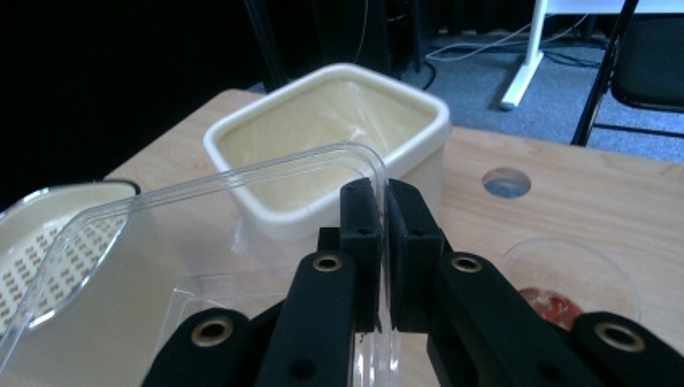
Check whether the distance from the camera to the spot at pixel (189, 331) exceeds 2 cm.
yep

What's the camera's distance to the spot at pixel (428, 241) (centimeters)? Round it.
~7 cm

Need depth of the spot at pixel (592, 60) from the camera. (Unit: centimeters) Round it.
~159 cm

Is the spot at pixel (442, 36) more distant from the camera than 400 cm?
nope

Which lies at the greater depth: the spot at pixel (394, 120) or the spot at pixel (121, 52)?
the spot at pixel (121, 52)

